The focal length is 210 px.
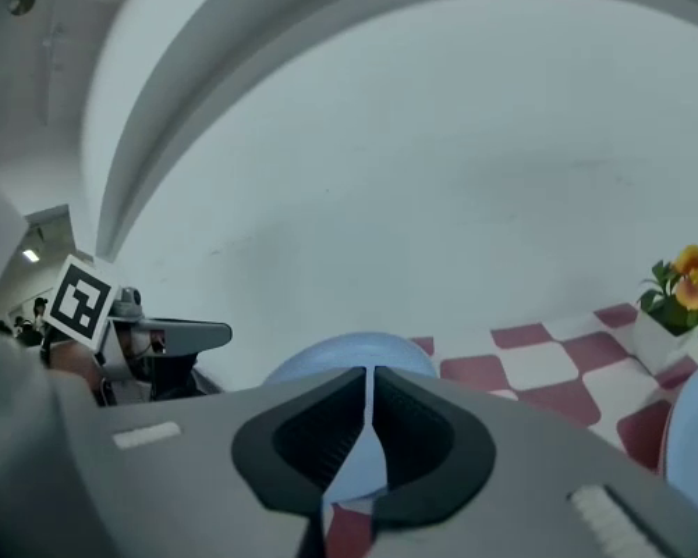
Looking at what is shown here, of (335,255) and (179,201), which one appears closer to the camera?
(335,255)

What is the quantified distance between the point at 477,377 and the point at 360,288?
0.864 ft

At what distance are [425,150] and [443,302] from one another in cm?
26.6

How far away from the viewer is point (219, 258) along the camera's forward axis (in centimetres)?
59.5

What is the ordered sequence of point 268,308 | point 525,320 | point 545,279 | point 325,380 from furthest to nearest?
point 268,308
point 525,320
point 545,279
point 325,380

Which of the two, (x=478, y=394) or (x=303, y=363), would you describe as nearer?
(x=478, y=394)

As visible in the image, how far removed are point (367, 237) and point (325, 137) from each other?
0.674 ft

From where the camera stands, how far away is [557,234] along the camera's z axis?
0.239m

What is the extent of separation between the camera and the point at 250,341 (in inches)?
26.81

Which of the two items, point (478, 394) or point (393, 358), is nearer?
point (478, 394)

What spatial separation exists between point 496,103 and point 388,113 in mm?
176

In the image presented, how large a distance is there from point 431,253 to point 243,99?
0.549 metres

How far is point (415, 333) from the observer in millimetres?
403

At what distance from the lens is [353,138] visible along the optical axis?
322 mm

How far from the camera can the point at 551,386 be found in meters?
0.163

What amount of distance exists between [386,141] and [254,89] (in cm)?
34.8

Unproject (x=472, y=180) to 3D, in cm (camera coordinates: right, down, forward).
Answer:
(19.2, -15.4, 27.2)

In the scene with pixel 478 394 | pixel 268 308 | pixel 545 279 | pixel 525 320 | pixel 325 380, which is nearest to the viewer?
pixel 478 394

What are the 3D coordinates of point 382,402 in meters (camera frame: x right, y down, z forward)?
(0.015, 0.061, 0.095)

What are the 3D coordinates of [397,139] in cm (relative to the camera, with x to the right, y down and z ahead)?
(7.6, -22.8, 29.5)

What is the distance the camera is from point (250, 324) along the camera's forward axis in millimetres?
643

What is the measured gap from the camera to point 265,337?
2.062 feet

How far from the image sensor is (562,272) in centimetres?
25.2
